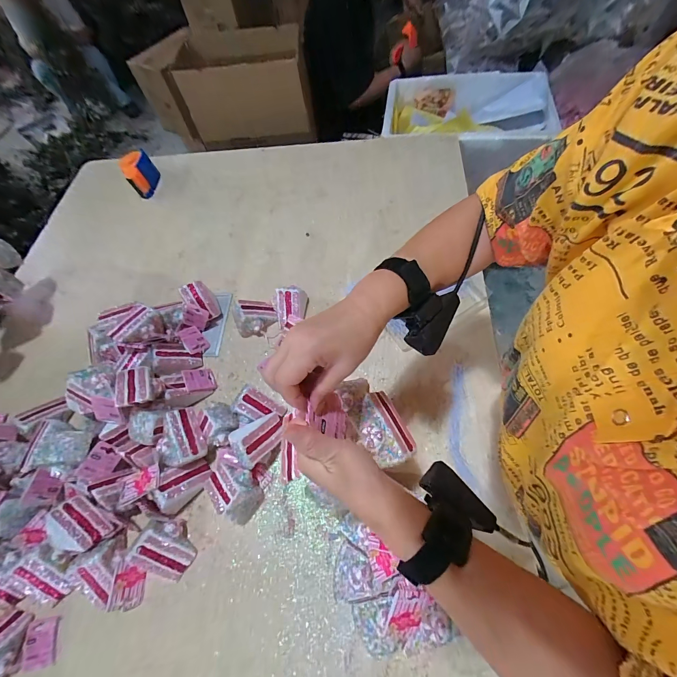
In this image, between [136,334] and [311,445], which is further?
[136,334]

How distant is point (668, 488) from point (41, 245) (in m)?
1.124

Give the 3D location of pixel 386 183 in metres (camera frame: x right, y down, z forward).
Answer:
(0.136, -0.436, 0.883)

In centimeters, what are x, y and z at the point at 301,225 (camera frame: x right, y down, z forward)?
(-9.5, -29.1, 80.6)

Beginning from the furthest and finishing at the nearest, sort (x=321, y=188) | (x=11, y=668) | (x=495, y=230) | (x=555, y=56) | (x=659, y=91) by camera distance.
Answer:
(x=555, y=56), (x=321, y=188), (x=11, y=668), (x=495, y=230), (x=659, y=91)

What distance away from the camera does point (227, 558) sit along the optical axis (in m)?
0.491

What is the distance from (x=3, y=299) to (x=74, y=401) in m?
0.334

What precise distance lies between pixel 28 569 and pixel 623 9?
299.8 cm

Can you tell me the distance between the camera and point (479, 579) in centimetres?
23.5

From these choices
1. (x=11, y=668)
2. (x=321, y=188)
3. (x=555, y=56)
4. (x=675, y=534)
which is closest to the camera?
(x=675, y=534)

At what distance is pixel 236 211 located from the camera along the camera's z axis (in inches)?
33.96

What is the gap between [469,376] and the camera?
591mm

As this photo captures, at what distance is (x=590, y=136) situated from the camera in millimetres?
218

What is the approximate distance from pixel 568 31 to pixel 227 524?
110.30 inches

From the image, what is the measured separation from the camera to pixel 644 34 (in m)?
1.647

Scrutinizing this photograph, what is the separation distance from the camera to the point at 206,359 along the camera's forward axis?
0.656 metres

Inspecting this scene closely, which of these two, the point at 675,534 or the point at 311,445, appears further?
the point at 311,445

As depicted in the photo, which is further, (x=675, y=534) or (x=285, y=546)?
(x=285, y=546)

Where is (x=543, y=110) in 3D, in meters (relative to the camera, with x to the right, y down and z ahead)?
(0.603, -0.670, 0.923)

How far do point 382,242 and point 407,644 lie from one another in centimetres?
73.7

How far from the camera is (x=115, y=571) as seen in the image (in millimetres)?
470

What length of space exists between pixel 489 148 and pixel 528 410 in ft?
3.060

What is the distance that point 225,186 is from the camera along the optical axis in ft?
2.931
